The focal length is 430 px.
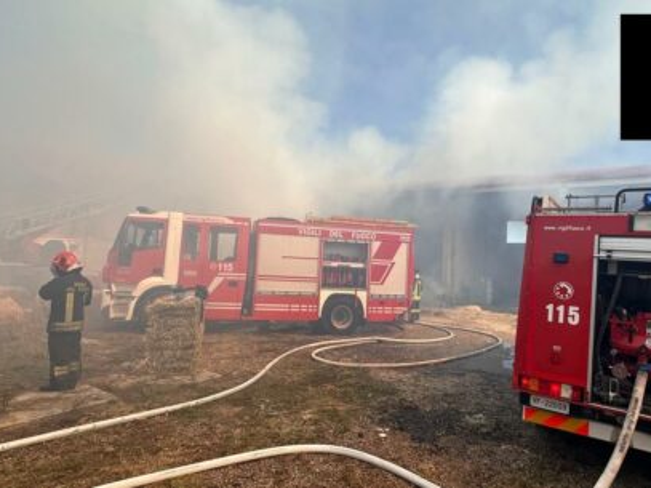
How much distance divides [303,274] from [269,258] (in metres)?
0.89

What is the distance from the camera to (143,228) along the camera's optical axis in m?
10.1

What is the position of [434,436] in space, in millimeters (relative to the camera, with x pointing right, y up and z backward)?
(1153, -2013, -4467)

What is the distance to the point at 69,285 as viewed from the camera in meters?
6.13

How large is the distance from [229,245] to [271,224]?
109 centimetres

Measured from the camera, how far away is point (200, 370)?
7.02 meters

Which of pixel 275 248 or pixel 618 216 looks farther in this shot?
pixel 275 248

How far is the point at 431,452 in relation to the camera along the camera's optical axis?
4.08 meters

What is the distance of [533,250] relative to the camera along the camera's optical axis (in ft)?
13.0

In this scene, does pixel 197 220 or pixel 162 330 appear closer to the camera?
pixel 162 330

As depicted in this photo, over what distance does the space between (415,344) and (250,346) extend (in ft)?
11.6

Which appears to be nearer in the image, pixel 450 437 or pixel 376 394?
pixel 450 437

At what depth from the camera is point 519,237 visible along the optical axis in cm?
2168

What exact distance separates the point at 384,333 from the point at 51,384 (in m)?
7.12

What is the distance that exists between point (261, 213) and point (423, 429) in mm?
16871

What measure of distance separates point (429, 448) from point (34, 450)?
3561 millimetres

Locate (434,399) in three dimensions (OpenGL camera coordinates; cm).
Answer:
(147, -207, -569)

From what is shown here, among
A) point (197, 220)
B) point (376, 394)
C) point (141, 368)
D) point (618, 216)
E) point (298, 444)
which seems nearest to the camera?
point (618, 216)

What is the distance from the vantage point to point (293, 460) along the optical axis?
12.8 ft

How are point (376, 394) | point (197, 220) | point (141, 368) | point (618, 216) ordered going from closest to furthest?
point (618, 216) → point (376, 394) → point (141, 368) → point (197, 220)

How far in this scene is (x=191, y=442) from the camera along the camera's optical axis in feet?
14.0

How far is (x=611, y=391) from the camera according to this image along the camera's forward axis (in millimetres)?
3654

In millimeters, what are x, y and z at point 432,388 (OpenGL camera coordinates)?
(1576, -2095, -6201)
